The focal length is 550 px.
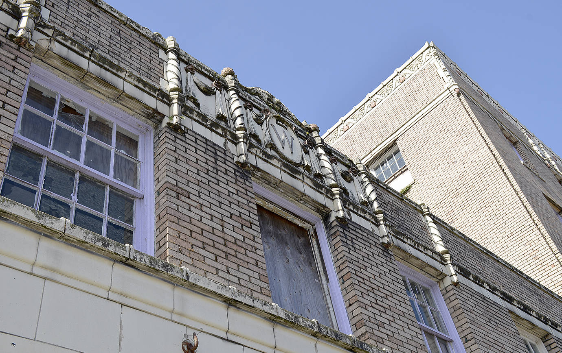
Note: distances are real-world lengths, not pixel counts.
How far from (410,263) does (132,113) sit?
187 inches

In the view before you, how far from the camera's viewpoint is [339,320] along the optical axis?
6168mm

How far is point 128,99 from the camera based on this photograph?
567 centimetres

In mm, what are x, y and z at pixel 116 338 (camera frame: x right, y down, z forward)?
(-1047, 1032, 3480)

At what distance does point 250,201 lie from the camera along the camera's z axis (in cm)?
594

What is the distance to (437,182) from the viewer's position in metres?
16.2

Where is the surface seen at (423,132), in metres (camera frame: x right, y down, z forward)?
(4.58, -1.40, 17.52)

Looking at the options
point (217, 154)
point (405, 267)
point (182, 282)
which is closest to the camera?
point (182, 282)

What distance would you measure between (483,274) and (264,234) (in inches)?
222

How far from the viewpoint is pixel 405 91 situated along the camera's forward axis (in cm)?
1939

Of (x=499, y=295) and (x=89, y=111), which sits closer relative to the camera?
(x=89, y=111)

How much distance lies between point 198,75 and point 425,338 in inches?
180

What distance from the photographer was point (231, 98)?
716cm

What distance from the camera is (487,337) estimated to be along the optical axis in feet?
26.8

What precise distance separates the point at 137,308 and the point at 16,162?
168cm

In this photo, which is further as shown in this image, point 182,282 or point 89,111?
point 89,111

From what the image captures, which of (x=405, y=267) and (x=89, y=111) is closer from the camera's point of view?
(x=89, y=111)

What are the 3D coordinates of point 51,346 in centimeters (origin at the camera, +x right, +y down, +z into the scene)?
(-132, 98, 314)

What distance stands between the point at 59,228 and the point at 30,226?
173 millimetres

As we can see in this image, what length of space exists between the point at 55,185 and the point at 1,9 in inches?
71.8

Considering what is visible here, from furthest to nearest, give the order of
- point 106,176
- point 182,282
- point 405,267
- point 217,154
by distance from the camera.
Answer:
point 405,267
point 217,154
point 106,176
point 182,282

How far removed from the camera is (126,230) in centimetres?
484

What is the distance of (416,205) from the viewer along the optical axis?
32.7 feet
